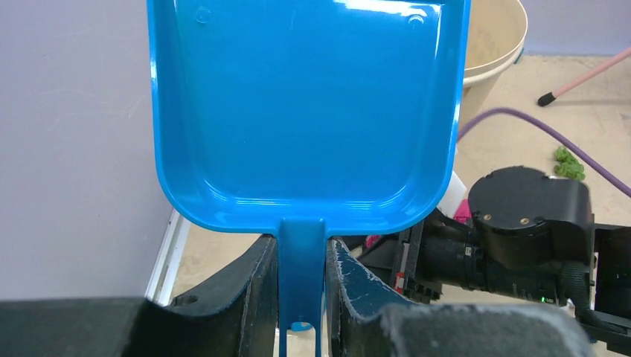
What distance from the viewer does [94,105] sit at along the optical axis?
37.3 cm

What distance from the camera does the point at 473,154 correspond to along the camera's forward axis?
0.557m

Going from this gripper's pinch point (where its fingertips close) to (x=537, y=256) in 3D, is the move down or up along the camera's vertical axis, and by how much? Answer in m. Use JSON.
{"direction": "down", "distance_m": 0.028}

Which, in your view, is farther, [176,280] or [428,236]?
[176,280]

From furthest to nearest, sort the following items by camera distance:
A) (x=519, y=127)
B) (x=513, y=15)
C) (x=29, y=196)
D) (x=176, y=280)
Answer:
(x=519, y=127) → (x=176, y=280) → (x=513, y=15) → (x=29, y=196)

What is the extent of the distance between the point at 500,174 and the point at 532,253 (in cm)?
5.9

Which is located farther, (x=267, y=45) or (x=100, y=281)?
(x=100, y=281)

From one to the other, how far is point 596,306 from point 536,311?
26.6 cm

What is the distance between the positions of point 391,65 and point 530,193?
0.485 feet

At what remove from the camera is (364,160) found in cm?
14.4

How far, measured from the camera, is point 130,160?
44.2cm

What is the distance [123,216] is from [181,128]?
1.216ft

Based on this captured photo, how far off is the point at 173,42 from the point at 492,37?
412mm

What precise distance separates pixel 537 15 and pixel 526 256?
0.656 meters

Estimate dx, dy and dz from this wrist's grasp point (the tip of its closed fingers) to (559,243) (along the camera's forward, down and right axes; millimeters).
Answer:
(60, 17, 166)

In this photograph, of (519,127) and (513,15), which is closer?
(513,15)

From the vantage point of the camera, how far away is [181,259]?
18.52 inches

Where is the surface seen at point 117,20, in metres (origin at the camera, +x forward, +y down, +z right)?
(0.407, -0.207, -0.261)

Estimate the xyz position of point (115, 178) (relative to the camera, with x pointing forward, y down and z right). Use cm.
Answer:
(41.5, -0.4, -26.8)

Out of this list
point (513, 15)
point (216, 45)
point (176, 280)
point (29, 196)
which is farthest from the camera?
point (176, 280)

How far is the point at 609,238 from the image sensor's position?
235mm

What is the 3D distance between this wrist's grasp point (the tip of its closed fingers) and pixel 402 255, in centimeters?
18.9

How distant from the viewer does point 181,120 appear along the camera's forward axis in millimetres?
135

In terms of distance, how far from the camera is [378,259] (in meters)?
0.337

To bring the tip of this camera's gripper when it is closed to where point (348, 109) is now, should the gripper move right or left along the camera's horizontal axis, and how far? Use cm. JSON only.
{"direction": "right", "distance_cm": 2.0}

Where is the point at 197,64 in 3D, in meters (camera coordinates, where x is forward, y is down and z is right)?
(0.135, -0.050, -0.052)

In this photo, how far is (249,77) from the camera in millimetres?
137
